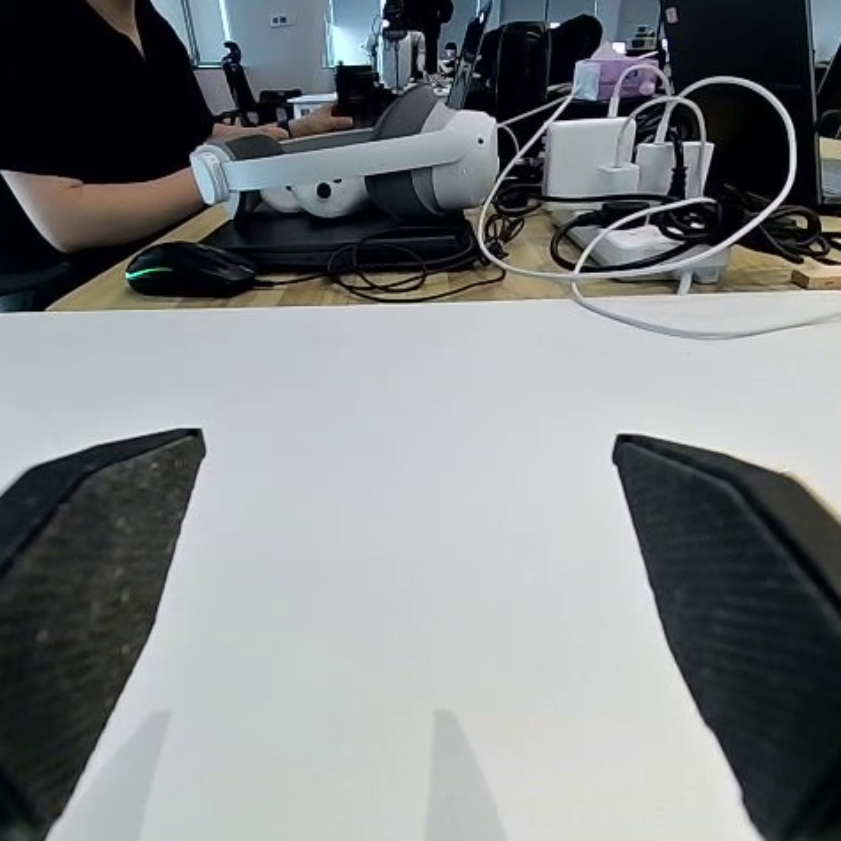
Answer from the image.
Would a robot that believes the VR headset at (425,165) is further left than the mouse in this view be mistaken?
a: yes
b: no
a
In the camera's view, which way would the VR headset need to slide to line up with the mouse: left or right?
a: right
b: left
b
